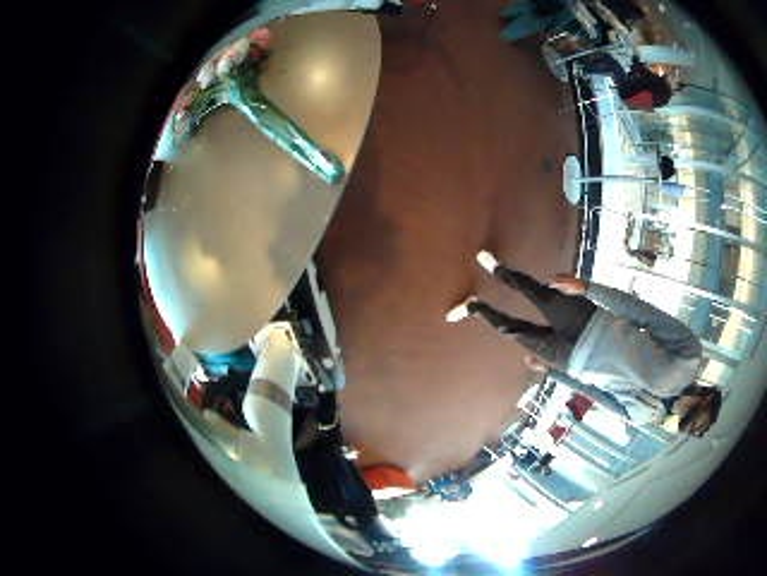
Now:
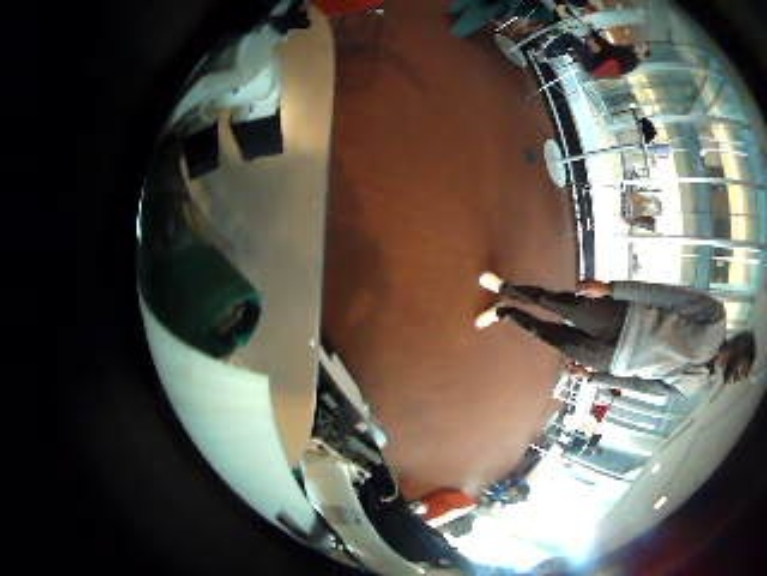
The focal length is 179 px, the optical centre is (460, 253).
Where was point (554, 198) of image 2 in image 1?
[564, 213]
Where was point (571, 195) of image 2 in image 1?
[582, 214]
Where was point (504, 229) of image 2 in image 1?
[506, 227]
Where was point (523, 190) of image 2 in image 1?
[533, 197]
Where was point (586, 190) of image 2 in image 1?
[594, 211]
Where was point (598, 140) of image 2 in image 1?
[619, 166]
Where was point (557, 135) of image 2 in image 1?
[581, 153]
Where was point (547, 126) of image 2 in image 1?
[574, 142]
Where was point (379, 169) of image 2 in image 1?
[404, 146]
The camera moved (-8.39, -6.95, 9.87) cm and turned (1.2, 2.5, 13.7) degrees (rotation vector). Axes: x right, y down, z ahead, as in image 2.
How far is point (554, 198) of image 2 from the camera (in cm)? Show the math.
Same point in image 1: (564, 213)
Lens distortion: too large to triangulate
Estimated depth ≈ 185.9 cm
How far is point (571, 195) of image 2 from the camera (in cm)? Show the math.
Same point in image 1: (582, 214)
Lens distortion: too large to triangulate
Estimated depth ≈ 212.6 cm
